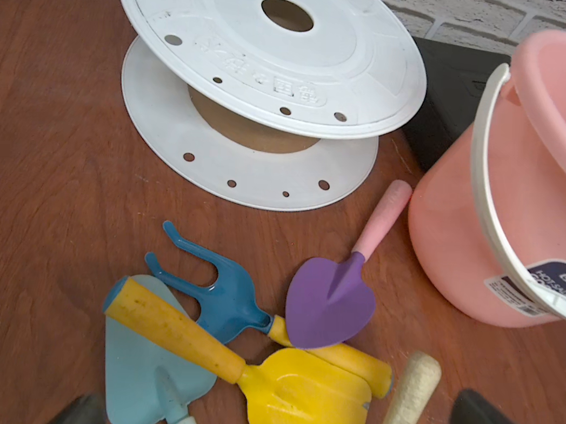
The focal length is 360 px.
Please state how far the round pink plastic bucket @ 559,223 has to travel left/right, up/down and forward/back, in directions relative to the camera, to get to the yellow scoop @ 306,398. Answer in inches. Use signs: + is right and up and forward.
[-6.3, -4.7, 1.2]

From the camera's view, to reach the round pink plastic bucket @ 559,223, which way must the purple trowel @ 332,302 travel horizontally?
right

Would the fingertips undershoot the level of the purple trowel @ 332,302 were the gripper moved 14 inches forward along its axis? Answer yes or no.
No

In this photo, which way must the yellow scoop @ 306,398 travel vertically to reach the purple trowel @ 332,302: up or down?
up

